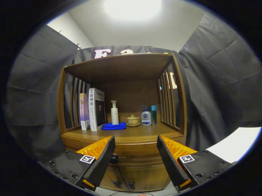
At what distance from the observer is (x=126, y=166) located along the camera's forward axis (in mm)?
239

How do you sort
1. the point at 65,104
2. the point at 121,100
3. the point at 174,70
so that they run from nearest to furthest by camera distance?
the point at 174,70, the point at 121,100, the point at 65,104

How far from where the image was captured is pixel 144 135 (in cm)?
33.5

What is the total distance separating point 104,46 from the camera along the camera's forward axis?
55.52 inches

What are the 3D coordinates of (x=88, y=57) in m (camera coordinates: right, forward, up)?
(-0.714, 1.242, 0.770)

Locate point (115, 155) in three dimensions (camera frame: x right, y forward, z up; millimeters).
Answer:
(-61, 245, -229)

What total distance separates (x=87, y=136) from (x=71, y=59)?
132.7cm

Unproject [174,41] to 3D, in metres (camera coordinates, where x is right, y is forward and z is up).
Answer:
(1.341, 2.095, 2.134)

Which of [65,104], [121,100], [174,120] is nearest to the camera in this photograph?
[174,120]

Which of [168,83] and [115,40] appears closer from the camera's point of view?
[168,83]

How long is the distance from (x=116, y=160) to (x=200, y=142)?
3.077 feet

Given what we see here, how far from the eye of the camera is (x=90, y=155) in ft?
0.250

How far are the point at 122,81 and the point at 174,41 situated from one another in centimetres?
283.6

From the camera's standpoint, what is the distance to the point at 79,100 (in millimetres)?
483

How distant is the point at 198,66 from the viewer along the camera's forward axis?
847mm

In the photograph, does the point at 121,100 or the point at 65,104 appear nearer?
the point at 121,100

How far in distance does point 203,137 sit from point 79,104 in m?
1.155

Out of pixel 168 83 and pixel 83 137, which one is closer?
pixel 83 137

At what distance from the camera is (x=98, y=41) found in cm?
264.8

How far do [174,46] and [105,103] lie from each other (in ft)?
9.457

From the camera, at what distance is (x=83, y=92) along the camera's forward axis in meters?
0.565

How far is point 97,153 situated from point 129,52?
1.750 meters

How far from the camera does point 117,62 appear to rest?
38.6 cm
